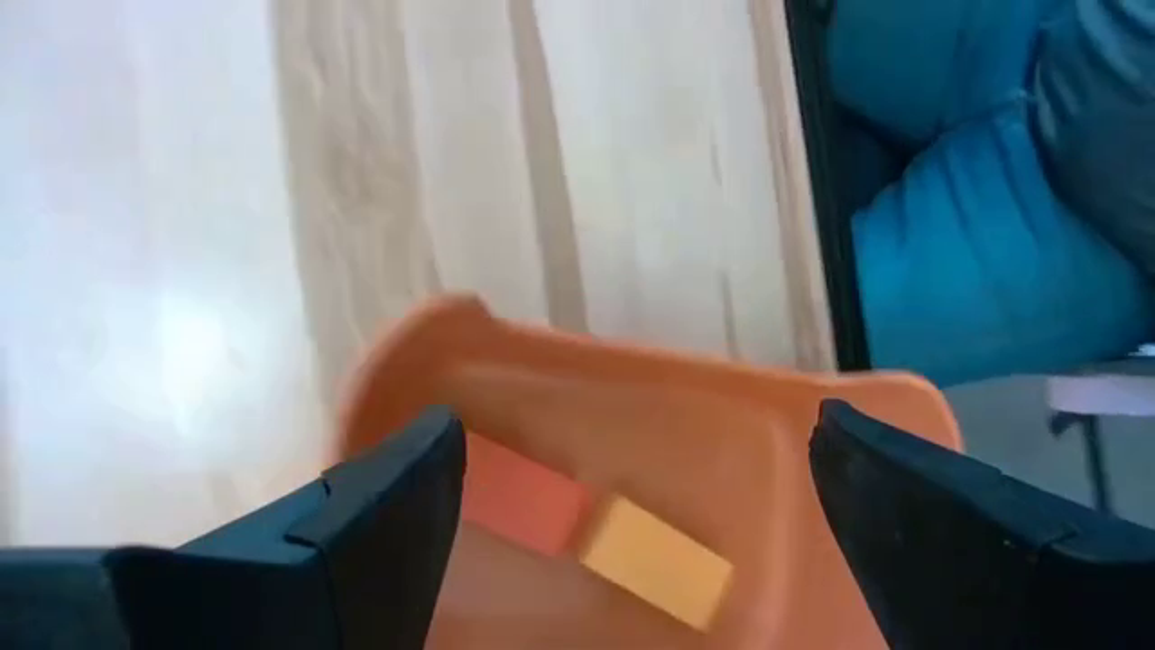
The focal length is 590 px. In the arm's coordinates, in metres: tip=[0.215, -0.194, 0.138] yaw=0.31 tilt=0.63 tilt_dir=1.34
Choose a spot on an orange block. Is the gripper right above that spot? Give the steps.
Orange block: at (524, 499)
Going straight down, the gripper lands at: (495, 434)
Offset right in the image ≈ 0.010 m
Offset up in the image ≈ -0.024 m
Image right, in the arm's axes = (cos(yaw), sin(yaw)) = (cos(0.31), sin(0.31)) = (0.952, 0.305)
Image up, in the arm's axes = (-sin(yaw), cos(yaw)) = (-0.305, 0.952)
Move = offset right * image right + offset up * image up = 0.010 * (0.952, 0.305) + (-0.024) * (-0.305, 0.952) = (0.017, -0.020) m
New position = tip + move = (0.215, -0.194) + (0.017, -0.020) = (0.232, -0.214) m
Distance to move = sqrt(0.017^2 + (-0.020)^2) = 0.026 m
Lined up (within 0.02 m)? 0.026 >= 0.02, so no
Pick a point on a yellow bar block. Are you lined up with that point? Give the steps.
Yellow bar block: at (639, 553)
Going straight down, the gripper lands at: (495, 434)
Offset right in the image ≈ 0.058 m
Offset up in the image ≈ -0.047 m
Image right, in the arm's axes = (cos(yaw), sin(yaw)) = (cos(0.31), sin(0.31)) = (0.952, 0.305)
Image up, in the arm's axes = (-sin(yaw), cos(yaw)) = (-0.305, 0.952)
Move = offset right * image right + offset up * image up = 0.058 * (0.952, 0.305) + (-0.047) * (-0.305, 0.952) = (0.070, -0.027) m
New position = tip + move = (0.215, -0.194) + (0.070, -0.027) = (0.285, -0.221) m
Distance to move = sqrt(0.070^2 + (-0.027)^2) = 0.075 m
Lined up (within 0.02 m)? 0.075 >= 0.02, so no
